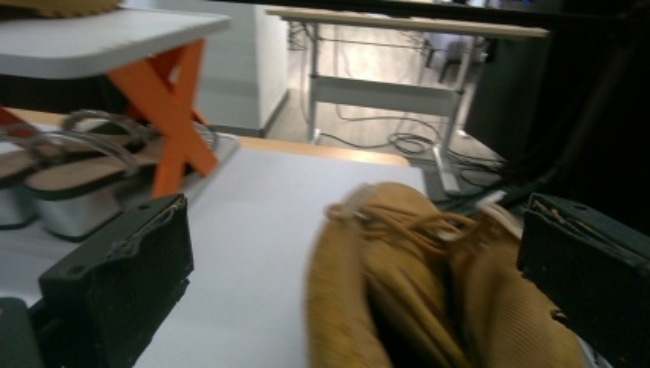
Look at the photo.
In the actual world, the spot at (60, 71) is how far from the spot at (39, 43)? Measure in mm. Digits only. Answer: 55
The spot at (128, 243) and the spot at (434, 161): distance? Measure in mm. Digits only. Answer: 1869
Let me know the depth of the spot at (128, 243). Measure in mm. Digits only. Answer: 63
How far off is the spot at (229, 105) from whoever took this picture? Measure in mm. Digits only. Answer: 1771
More than 570 mm between the camera and the spot at (589, 94)? (Y/N) Answer: Y.
Check whether the spot at (385, 62) lies at a greater depth than the spot at (60, 71). (Y/N) Answer: Y.
Depth estimate for the spot at (434, 161), please. Measure in mm. Digits only. Answer: 1815
